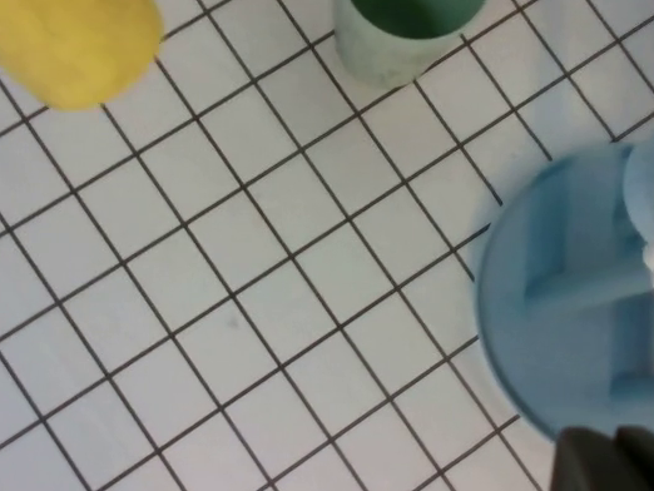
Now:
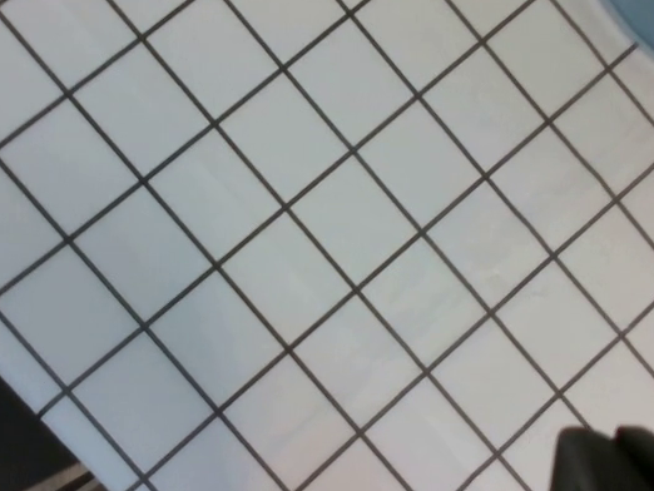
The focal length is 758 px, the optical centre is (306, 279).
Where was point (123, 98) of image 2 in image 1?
[85, 425]
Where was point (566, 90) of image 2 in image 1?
[458, 446]
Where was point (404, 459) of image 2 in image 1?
out of view
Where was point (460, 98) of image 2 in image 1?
[366, 445]
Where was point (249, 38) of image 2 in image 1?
[196, 382]
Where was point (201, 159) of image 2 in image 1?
[141, 482]
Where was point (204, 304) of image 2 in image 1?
out of view
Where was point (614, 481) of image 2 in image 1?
on the gripper
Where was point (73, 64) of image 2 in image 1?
[49, 395]
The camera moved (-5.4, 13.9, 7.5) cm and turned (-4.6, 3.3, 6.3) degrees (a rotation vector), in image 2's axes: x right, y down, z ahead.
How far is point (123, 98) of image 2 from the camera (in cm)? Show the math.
Same point in image 1: (85, 425)
Lens distortion: small
Corrected for the turn = (85, 425) rotated by (4.6, -3.3, -6.3) degrees = (54, 391)
Parallax in y = 391 - 98 = 293 px
Pixels from centre = 391 - 279 = 112 px
Depth = (focal length × move down - pixels from centre × move ahead) / parallax = (758 × 13.9 - 112 × 7.5) / 293 = (10536.2 - 840) / 293 = 9696.2 / 293 = 33.1 cm
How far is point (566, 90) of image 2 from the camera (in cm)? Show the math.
Same point in image 1: (458, 446)
Lens distortion: small
Corrected for the turn = (458, 446) rotated by (4.6, -3.3, -6.3) degrees = (425, 367)
Parallax in y = 367 - 90 = 277 px
Pixels from centre = 367 - 279 = 88 px
Depth = (focal length × move down - pixels from centre × move ahead) / parallax = (758 × 13.9 - 88 × 7.5) / 277 = (10536.2 - 660) / 277 = 9876.2 / 277 = 35.7 cm
